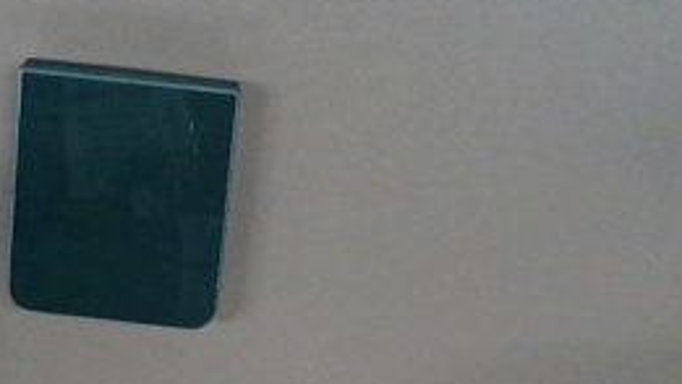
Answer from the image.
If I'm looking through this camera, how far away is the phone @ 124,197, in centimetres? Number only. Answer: 33.6
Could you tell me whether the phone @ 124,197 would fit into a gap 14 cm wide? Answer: yes
